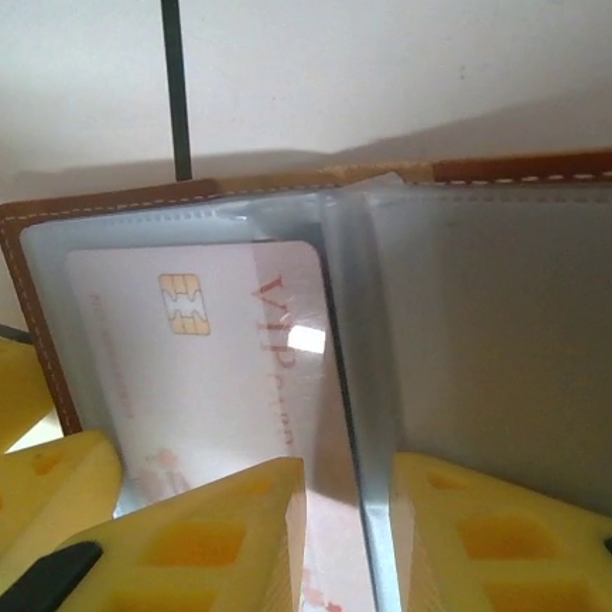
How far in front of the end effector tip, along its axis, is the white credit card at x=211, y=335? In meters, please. 0.013
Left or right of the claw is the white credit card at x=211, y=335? left
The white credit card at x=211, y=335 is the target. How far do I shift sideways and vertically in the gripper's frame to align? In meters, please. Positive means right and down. -0.024, -0.021
